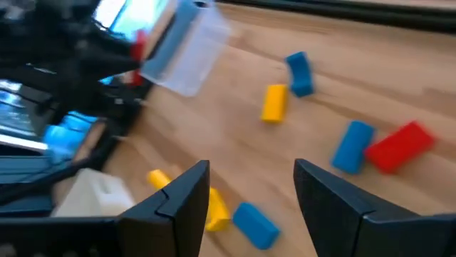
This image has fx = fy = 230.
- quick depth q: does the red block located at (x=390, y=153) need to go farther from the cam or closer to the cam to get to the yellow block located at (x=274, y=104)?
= farther
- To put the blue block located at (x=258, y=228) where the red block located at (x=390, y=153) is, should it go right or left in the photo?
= right
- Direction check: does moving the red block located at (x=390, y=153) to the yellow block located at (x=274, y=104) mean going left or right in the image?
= left
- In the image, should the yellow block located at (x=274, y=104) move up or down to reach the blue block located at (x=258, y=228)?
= down
